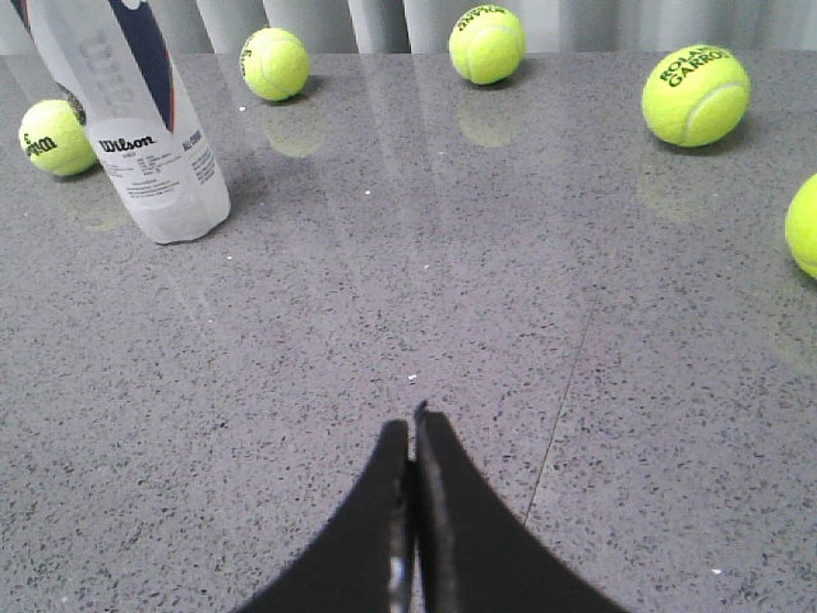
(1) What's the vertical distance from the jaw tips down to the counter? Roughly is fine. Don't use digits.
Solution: fourteen centimetres
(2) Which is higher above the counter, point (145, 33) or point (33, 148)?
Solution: point (145, 33)
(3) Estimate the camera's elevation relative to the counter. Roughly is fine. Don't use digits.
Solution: twenty-four centimetres
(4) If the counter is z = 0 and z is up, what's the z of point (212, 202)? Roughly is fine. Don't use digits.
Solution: two centimetres
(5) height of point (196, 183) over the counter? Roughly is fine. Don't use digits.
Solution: four centimetres
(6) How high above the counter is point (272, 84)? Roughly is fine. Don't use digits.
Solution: three centimetres
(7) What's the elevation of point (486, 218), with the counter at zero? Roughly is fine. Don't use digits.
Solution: zero centimetres
